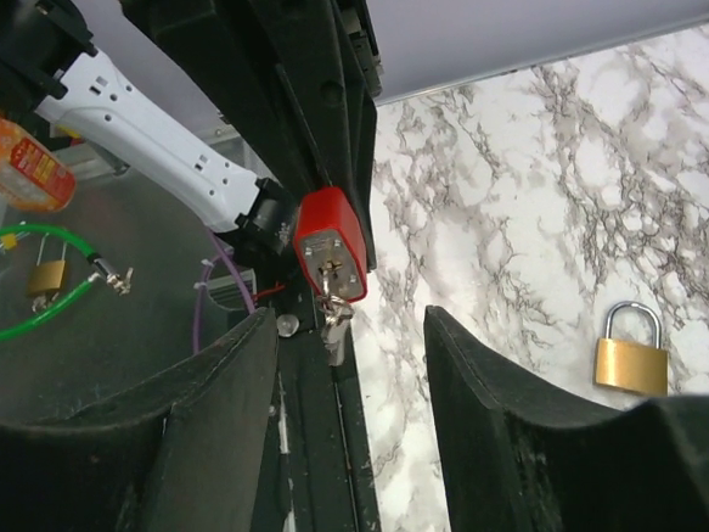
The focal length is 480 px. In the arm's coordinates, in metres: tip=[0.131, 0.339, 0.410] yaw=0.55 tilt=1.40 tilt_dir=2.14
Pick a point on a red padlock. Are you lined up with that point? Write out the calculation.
Red padlock: pixel (330, 244)
Spot straight below the gripper: (426, 463)
Gap right in the picture ≈ -0.005 m
Gap up in the picture ≈ 0.026 m
Picture right, in the arm's axes = (cos(yaw), sin(yaw)) = (cos(0.55), sin(0.55)) = (0.853, 0.523)
Picture up, in the arm's axes = (-sin(yaw), cos(yaw)) = (-0.523, 0.853)
Move = gap right × picture right + gap up × picture up = -0.005 × (0.853, 0.523) + 0.026 × (-0.523, 0.853) = (-0.018, 0.020) m
Goal = tip + move = (0.131, 0.339) + (-0.018, 0.020) = (0.113, 0.359) m
Distance to move = √((-0.018)² + 0.020²) = 0.027 m
Lined up (within 0.02 m)? 0.027 ≥ 0.02, so no
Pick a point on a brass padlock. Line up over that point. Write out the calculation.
Brass padlock: pixel (629, 365)
Spot straight below the gripper: (426, 463)
Gap right in the picture ≈ 0.214 m
Gap up in the picture ≈ 0.082 m
Picture right, in the arm's axes = (cos(yaw), sin(yaw)) = (cos(0.55), sin(0.55)) = (0.853, 0.523)
Picture up, in the arm's axes = (-sin(yaw), cos(yaw)) = (-0.523, 0.853)
Move = gap right × picture right + gap up × picture up = 0.214 × (0.853, 0.523) + 0.082 × (-0.523, 0.853) = (0.140, 0.182) m
Goal = tip + move = (0.131, 0.339) + (0.140, 0.182) = (0.271, 0.521) m
Distance to move = √(0.140² + 0.182²) = 0.230 m
Lined up to begin with (within 0.02 m)? 0.230 ≥ 0.02, so no
